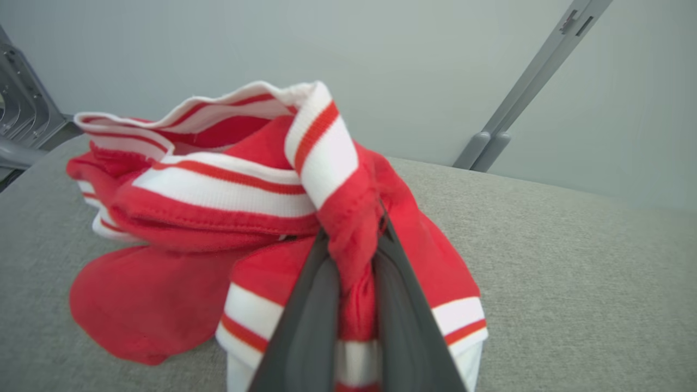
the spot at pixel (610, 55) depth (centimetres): 45.4
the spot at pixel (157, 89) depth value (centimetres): 49.6
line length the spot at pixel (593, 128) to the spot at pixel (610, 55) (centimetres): 18.0
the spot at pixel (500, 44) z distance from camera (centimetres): 43.6
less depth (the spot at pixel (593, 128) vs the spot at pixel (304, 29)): spot at pixel (304, 29)
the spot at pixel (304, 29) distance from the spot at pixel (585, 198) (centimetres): 44.4
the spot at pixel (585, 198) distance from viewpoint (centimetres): 27.1
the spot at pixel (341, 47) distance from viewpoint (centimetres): 44.3
